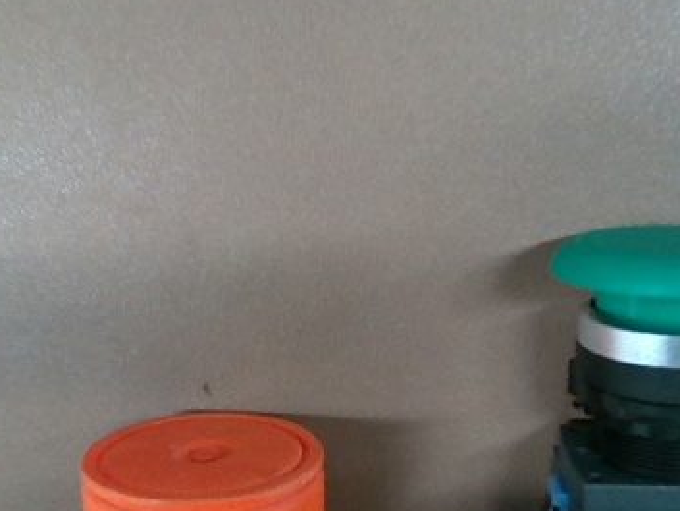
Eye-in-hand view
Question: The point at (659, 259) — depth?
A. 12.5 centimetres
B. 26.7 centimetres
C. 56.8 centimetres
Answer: A

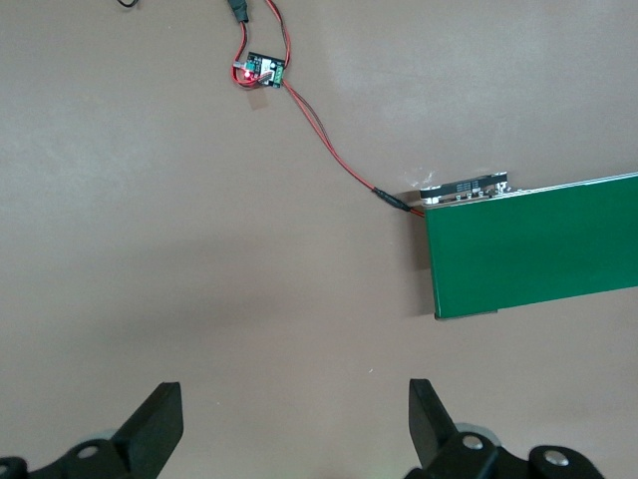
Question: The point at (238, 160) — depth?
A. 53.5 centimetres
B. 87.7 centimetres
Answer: A

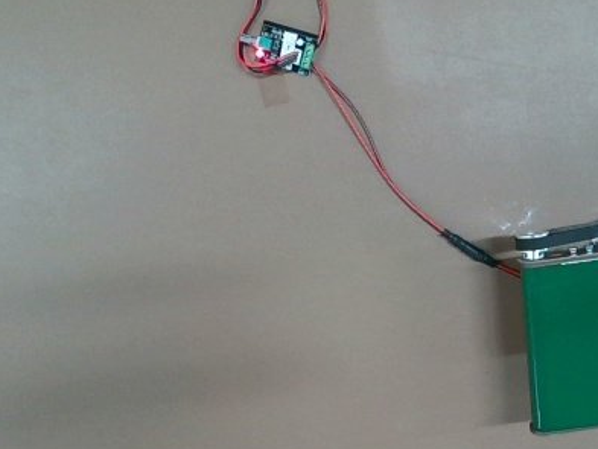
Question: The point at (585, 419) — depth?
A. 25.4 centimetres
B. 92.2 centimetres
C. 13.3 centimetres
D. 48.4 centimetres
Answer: D

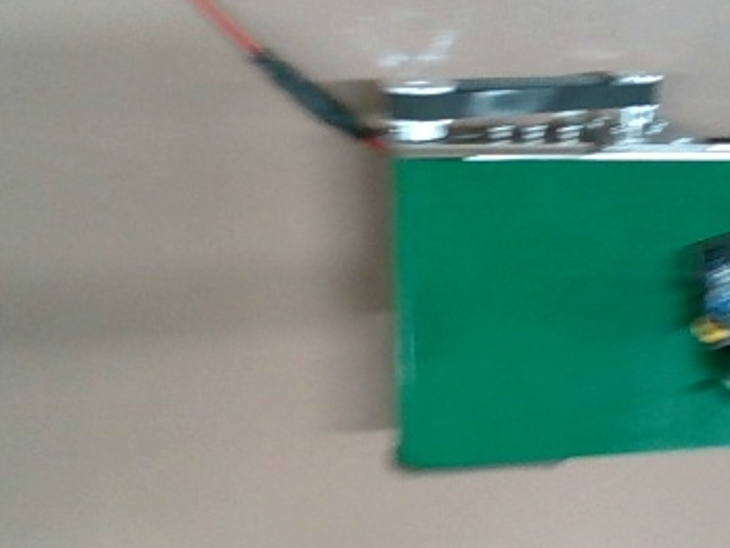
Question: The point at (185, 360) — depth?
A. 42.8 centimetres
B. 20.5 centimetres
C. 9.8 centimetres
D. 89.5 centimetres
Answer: A

